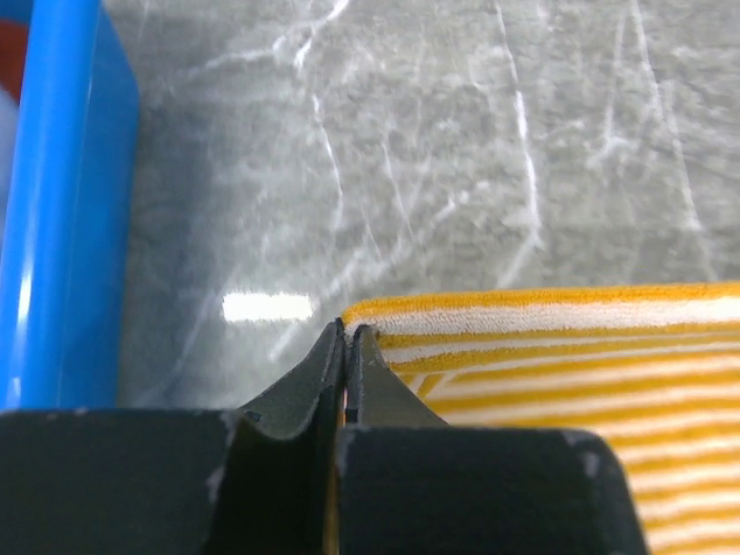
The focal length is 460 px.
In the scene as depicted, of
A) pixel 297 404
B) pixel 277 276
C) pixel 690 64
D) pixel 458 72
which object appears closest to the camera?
pixel 297 404

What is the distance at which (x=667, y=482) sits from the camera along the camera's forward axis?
25.6cm

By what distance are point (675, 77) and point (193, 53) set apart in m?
0.318

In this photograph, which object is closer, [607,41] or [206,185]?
[206,185]

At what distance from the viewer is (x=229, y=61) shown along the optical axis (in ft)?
0.899

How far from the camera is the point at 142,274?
0.832 feet

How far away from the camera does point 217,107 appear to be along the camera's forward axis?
27.0cm

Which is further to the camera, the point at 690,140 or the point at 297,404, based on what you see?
the point at 690,140

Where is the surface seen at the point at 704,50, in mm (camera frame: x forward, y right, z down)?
(316, 233, -158)

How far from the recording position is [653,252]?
0.962 feet

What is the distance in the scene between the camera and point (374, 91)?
28.3cm

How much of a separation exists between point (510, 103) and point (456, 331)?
19.4 cm

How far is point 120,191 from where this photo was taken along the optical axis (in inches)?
9.05

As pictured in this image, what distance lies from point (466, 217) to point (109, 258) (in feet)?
0.645

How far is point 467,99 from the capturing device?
11.42 inches

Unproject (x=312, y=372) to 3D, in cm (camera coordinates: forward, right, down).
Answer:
(10.1, -1.3, 2.1)

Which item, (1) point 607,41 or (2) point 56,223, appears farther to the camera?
(1) point 607,41

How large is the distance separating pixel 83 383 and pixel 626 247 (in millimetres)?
308

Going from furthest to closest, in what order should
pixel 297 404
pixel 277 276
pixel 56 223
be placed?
pixel 277 276, pixel 56 223, pixel 297 404

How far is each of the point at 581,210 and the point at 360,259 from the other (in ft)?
0.480

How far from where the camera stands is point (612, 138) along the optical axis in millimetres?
300

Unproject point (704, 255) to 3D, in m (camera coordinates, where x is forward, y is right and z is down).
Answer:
(0.298, 0.220, -0.014)

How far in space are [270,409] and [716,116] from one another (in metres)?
0.370
